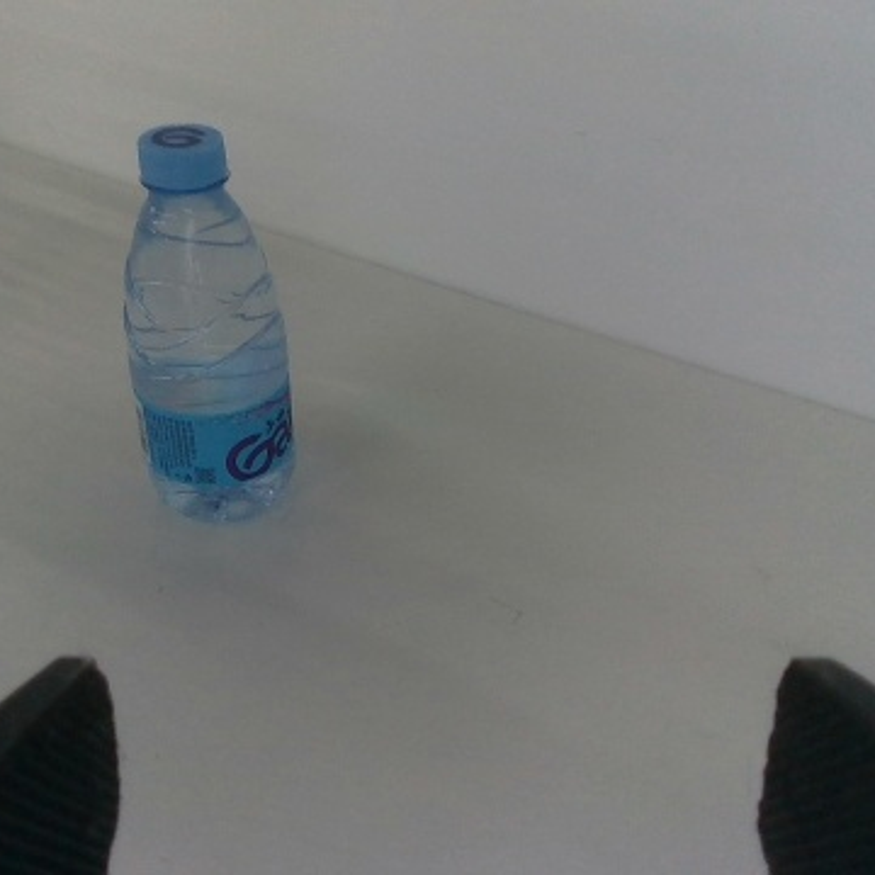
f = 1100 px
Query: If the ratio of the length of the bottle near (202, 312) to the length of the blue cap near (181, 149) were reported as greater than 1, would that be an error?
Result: No.
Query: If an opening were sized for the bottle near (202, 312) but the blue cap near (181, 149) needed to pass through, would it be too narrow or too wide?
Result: Too wide.
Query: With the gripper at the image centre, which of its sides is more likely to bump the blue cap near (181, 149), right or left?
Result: Left.
